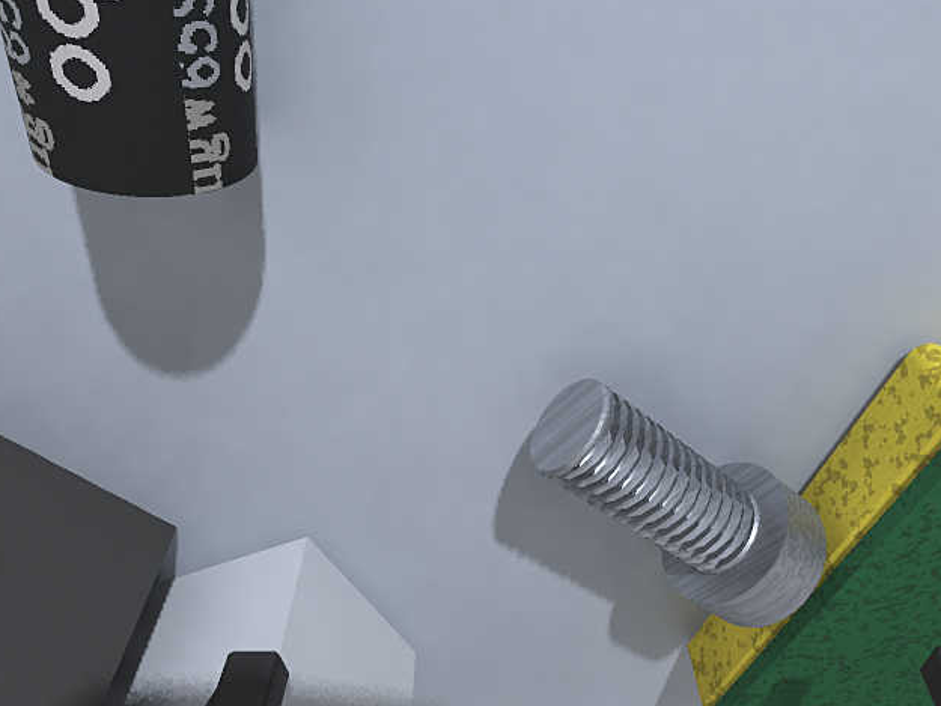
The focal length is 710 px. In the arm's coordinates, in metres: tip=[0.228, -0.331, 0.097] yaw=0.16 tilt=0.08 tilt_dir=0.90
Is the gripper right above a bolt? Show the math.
Bolt: pixel (685, 506)
Spot straight below the gripper: (574, 457)
Error right in the image ≈ 0.018 m
Error up in the image ≈ 0.008 m (as if seen from straight overhead; perspective puts the point's pixel below the landing spot)
Image right, in the arm's axes = (cos(yaw), sin(yaw)) = (cos(0.16), sin(0.16)) = (0.987, 0.159)
Image up, in the arm's axes = (-sin(yaw), cos(yaw)) = (-0.159, 0.987)
Move = error right × image right + error up × image up = 0.018 × (0.987, 0.159) + 0.008 × (-0.159, 0.987) = (0.016, 0.011) m
Goal = tip + move = (0.228, -0.331) + (0.016, 0.011) = (0.244, -0.320) m
Distance to move = √(0.016² + 0.011²) = 0.019 m
Lined up (within 0.02 m)? 0.019 < 0.02, so yes
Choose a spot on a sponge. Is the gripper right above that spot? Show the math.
Sponge: pixel (917, 563)
Spot straight below the gripper: (574, 457)
Error right in the image ≈ 0.064 m
Error up in the image ≈ -0.007 m
Image right, in the arm's axes = (cos(yaw), sin(yaw)) = (cos(0.16), sin(0.16)) = (0.987, 0.159)
Image up, in the arm's axes = (-sin(yaw), cos(yaw)) = (-0.159, 0.987)
Move = error right × image right + error up × image up = 0.064 × (0.987, 0.159) + (-0.007) × (-0.159, 0.987) = (0.064, 0.003) m
Goal = tip + move = (0.228, -0.331) + (0.064, 0.003) = (0.292, -0.328) m
Distance to move = √(0.064² + 0.003²) = 0.064 m
Lined up (within 0.02 m)? 0.064 ≥ 0.02, so no
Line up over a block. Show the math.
Block: pixel (324, 697)
Spot straight below the gripper: (574, 457)
Error right in the image ≈ -0.055 m
Error up in the image ≈ -0.036 m
Image right, in the arm's axes = (cos(yaw), sin(yaw)) = (cos(0.16), sin(0.16)) = (0.987, 0.159)
Image up, in the arm's axes = (-sin(yaw), cos(yaw)) = (-0.159, 0.987)
Move = error right × image right + error up × image up = -0.055 × (0.987, 0.159) + (-0.036) × (-0.159, 0.987) = (-0.049, -0.044) m
Goal = tip + move = (0.228, -0.331) + (-0.049, -0.044) = (0.179, -0.375) m
Distance to move = √((-0.049)² + (-0.044)²) = 0.066 m
Lined up already (within 0.02 m)? 0.066 ≥ 0.02, so no
